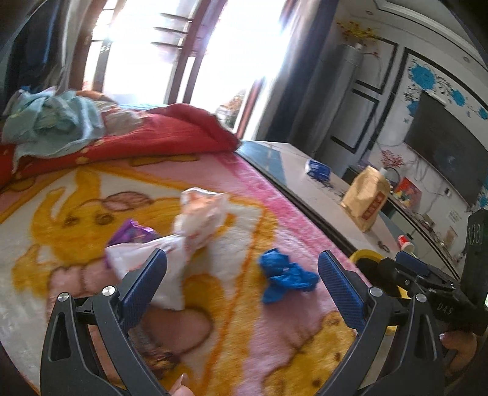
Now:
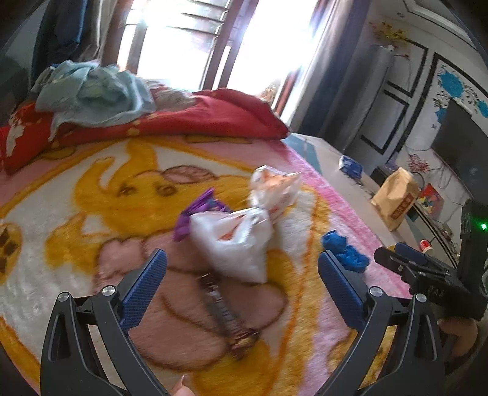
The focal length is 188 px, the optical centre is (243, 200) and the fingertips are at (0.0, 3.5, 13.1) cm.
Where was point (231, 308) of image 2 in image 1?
[149, 333]
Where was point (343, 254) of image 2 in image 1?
[280, 275]
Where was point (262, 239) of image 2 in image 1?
[174, 268]
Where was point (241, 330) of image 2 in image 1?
[158, 354]
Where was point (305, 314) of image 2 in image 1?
[234, 340]
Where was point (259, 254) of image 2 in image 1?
[170, 283]
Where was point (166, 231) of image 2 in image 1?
[100, 259]
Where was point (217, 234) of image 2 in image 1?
[130, 265]
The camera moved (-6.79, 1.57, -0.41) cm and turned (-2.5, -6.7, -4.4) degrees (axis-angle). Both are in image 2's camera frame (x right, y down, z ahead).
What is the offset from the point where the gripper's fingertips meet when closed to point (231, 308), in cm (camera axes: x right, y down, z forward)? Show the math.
In image 1: (149, 333)
Lens distortion: too large to triangulate
Depth: about 15.0 cm
Right of the camera: about -1.1 cm
Down from the camera: about 9.9 cm
Offset = (right, down, depth) - fingertips = (-1.1, 9.9, 15.0) - (0.0, 3.5, 13.1) = (-1.1, 6.4, 1.9) cm
If I closed now, would that point be between the fingertips? no
